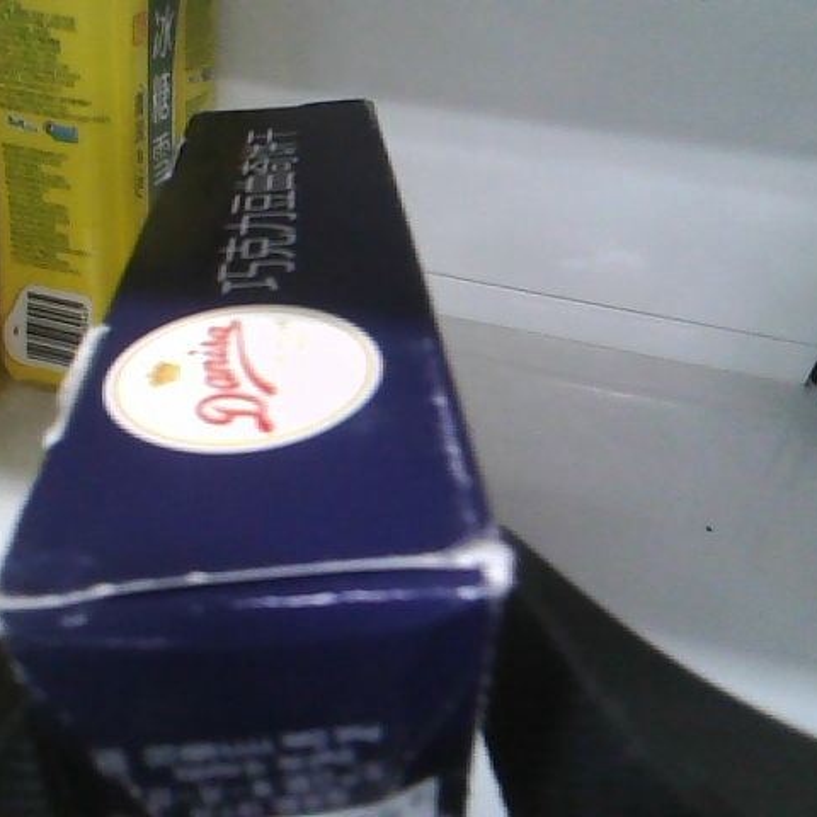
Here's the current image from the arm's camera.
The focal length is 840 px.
### Work out how much the end effector should move sideways and vertically to point at the bagged snack @ (x=89, y=84).
5.9 cm left, 6.5 cm up

### How far past the fingertips, in the pointing direction, is the bagged snack @ (x=89, y=84)?
Roughly 16.3 cm

